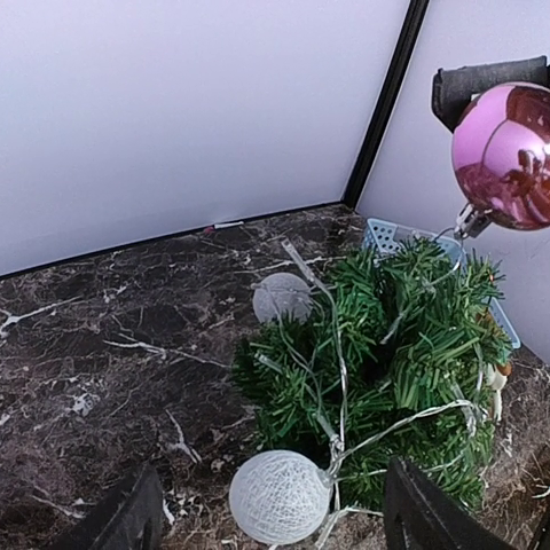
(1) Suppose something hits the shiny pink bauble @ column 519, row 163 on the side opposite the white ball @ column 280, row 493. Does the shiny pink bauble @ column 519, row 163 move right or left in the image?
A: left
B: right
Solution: A
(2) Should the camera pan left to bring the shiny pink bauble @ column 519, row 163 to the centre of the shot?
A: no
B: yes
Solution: A
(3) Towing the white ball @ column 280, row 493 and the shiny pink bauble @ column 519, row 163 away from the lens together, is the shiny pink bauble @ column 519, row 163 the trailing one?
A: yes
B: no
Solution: A
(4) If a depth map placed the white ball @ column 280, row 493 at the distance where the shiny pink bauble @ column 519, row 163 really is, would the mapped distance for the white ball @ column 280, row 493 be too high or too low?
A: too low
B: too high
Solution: A
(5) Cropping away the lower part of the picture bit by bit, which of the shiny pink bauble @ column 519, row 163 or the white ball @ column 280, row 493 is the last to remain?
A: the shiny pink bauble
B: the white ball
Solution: A
